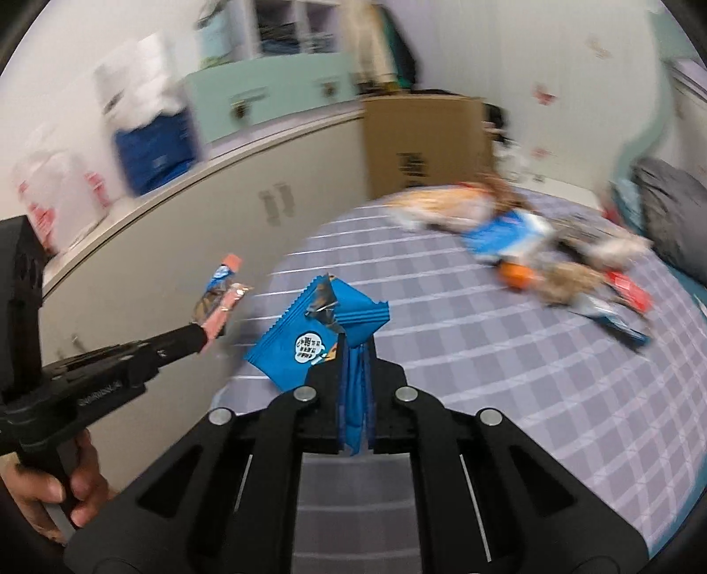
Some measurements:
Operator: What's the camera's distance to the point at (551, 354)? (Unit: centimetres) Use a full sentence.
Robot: From the viewpoint of this photo, the point at (551, 354) is 17.9 centimetres away.
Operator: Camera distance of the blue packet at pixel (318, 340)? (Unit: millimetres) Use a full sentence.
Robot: The camera is separated from the blue packet at pixel (318, 340) by 142 millimetres.
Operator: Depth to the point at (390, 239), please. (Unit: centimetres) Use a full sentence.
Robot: The point at (390, 239) appears at a camera distance of 33.8 centimetres.
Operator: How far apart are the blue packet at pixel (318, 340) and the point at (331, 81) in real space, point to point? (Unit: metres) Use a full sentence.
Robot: A straight line from the blue packet at pixel (318, 340) to the point at (331, 81) would be 1.143 metres long.
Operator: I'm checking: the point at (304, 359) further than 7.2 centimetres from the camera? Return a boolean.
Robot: True
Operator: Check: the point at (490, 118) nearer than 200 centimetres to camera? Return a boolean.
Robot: True
